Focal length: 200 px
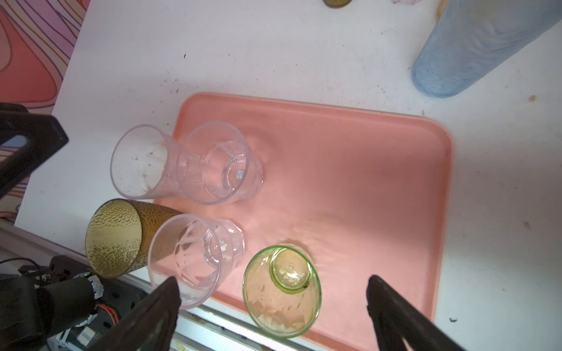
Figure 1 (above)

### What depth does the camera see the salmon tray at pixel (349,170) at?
About 25.6 centimetres.

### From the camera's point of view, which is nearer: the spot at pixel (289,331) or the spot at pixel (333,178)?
The spot at pixel (289,331).

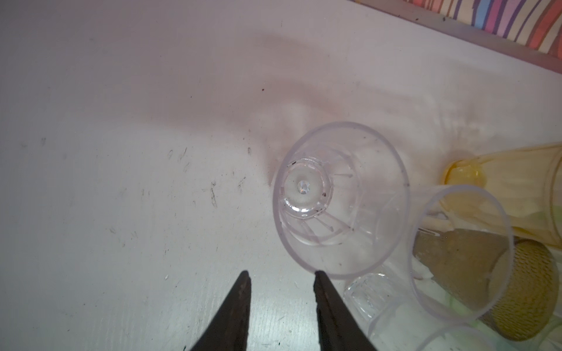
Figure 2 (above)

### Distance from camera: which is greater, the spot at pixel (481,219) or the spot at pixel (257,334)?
The spot at pixel (257,334).

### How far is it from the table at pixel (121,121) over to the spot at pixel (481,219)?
About 29.6 centimetres.

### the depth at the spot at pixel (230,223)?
About 18.7 centimetres.

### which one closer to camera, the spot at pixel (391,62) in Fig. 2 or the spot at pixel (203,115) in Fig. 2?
The spot at pixel (203,115) in Fig. 2.

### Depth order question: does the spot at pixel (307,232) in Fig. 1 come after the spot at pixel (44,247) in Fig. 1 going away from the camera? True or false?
False.

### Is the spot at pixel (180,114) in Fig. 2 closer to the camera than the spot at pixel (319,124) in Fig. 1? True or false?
True.

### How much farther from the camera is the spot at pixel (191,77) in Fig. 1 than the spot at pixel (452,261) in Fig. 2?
18.0 centimetres.

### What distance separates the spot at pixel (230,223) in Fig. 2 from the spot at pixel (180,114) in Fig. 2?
About 10.4 centimetres.

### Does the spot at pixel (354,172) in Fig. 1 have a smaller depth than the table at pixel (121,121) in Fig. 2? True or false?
False.

